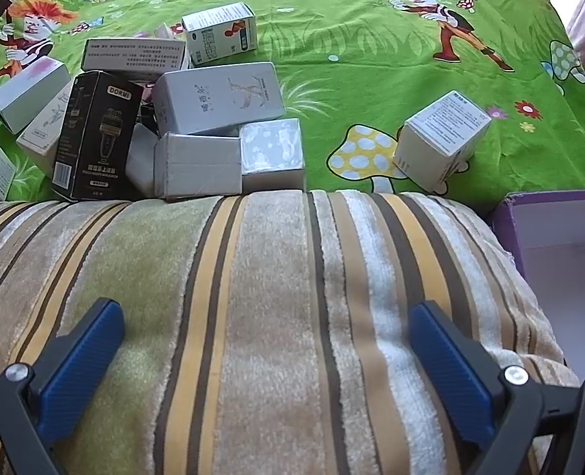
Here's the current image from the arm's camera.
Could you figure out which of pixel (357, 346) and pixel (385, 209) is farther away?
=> pixel (385, 209)
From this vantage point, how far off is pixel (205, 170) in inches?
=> 7.1
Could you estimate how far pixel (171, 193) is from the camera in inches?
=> 6.7
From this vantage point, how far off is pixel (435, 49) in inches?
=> 12.3
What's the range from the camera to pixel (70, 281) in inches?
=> 4.4
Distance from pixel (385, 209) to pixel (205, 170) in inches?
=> 3.8
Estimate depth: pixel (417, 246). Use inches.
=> 5.3
